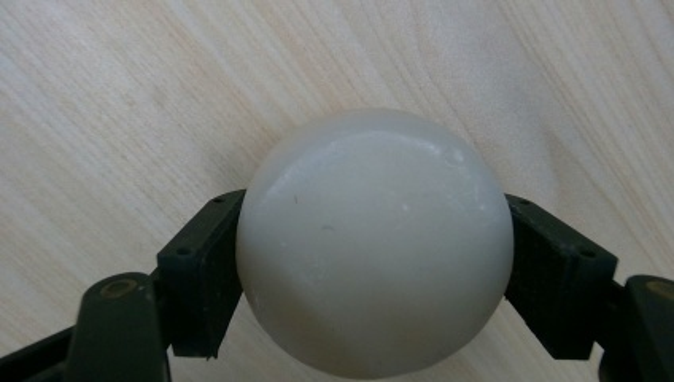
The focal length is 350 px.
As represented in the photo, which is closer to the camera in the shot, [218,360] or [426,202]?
[426,202]

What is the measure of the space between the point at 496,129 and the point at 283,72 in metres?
0.07

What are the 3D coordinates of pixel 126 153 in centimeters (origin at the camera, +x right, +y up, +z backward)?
(-6.5, 1.1, -10.6)

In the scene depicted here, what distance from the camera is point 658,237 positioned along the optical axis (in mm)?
124

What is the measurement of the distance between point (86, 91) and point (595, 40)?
158 millimetres

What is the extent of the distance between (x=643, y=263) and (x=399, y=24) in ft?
0.40

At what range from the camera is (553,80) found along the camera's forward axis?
110 millimetres

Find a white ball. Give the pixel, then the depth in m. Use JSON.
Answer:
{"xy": [374, 242], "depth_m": 0.072}

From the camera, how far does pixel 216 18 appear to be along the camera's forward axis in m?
0.10

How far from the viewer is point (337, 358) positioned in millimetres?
80

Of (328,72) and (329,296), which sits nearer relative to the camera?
(329,296)

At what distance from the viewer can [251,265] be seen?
7.7cm

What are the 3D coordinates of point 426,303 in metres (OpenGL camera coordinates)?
(0.020, -0.025, -0.075)

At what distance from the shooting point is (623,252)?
4.90 inches

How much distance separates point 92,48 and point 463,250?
0.377ft

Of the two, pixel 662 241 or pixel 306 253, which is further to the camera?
pixel 662 241

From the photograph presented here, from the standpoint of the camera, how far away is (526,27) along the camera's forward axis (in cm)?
10.7

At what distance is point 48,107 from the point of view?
0.10 metres
